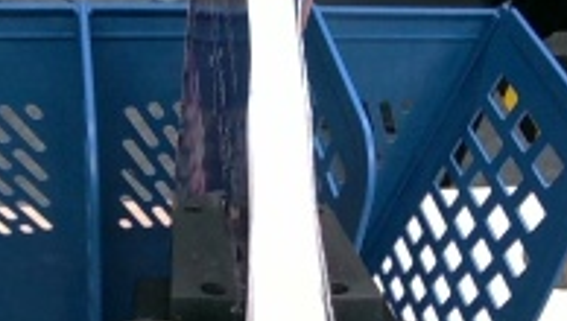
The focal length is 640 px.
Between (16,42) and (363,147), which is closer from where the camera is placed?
(363,147)

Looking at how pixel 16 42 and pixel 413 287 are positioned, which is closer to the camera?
pixel 16 42

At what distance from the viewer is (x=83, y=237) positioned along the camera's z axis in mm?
319

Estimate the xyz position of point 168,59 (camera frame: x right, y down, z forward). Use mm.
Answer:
(-46, -39, 248)

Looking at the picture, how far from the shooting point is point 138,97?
25.9 centimetres

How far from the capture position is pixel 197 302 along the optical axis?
0.258 feet

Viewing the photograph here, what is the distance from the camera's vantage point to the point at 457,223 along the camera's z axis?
12.06 inches

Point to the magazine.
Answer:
[279,129]

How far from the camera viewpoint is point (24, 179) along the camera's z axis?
278 millimetres

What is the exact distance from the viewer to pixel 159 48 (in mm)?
243

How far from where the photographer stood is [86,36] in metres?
0.20

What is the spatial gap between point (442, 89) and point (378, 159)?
48 millimetres

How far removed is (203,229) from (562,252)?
0.602ft

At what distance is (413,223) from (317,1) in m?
0.88

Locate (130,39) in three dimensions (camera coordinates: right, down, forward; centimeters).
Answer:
(-5.8, -4.5, 23.6)

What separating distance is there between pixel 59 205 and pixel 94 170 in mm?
133

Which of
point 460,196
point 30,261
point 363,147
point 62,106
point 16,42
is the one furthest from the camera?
point 30,261

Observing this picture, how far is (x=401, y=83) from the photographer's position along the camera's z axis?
289 millimetres
